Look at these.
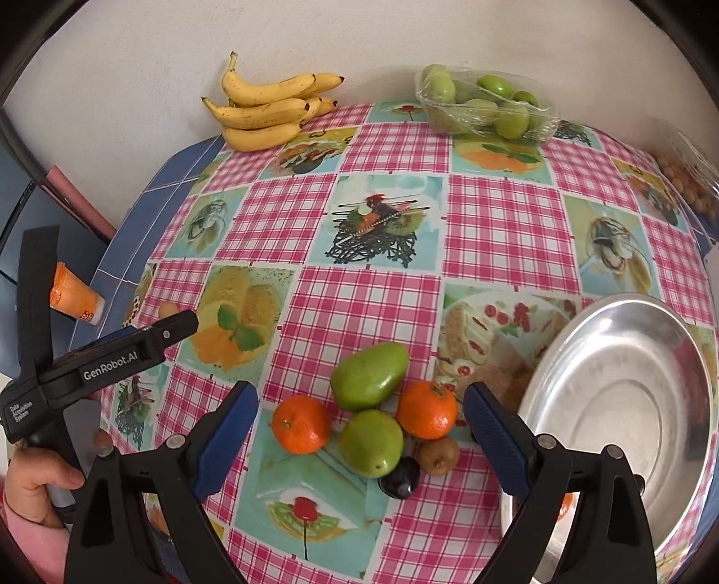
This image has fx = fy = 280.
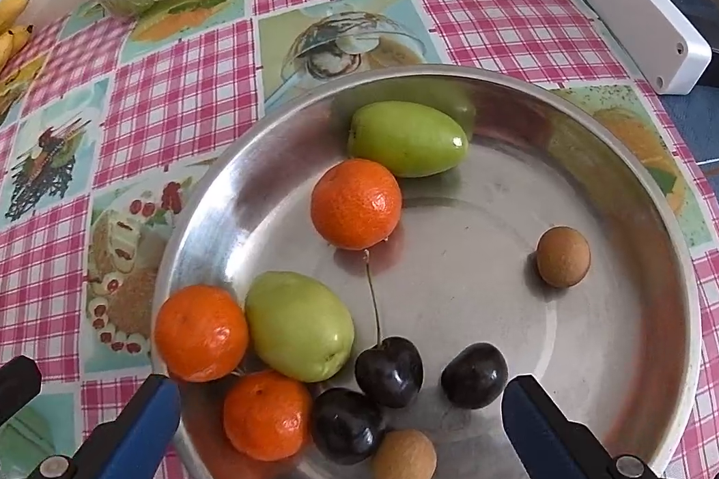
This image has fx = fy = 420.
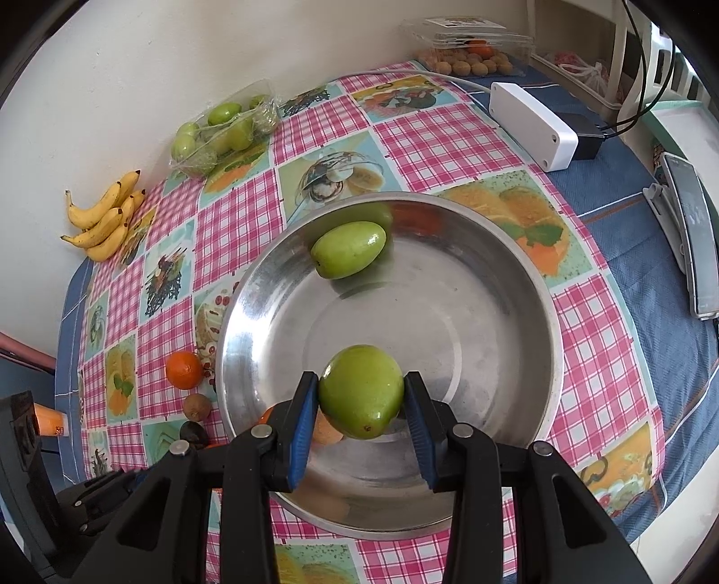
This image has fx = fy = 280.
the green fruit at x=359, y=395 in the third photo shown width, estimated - 35 millimeters
